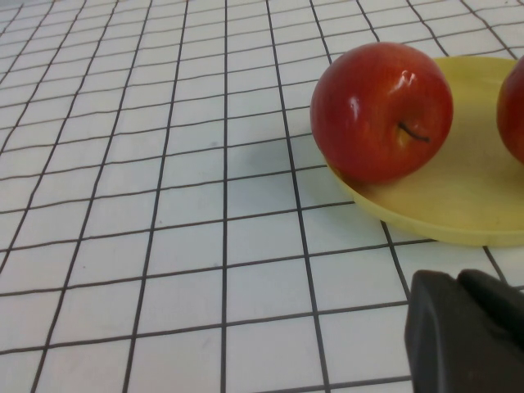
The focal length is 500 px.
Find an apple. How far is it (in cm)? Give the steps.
Position in the image: (381, 110)
Endpoints: (317, 143), (444, 79)
Span in pixels = √((444 - 317)² + (143 - 79)²) = 142 px
Actual span ≈ 7.9 cm
Distance = focal length × actual span / span in pixels = 500 × 7.9 / 142 = 27.8 cm
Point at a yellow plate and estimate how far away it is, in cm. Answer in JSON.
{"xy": [464, 198], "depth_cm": 29.9}
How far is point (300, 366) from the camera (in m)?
0.237
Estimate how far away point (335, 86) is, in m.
0.278
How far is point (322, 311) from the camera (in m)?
0.258
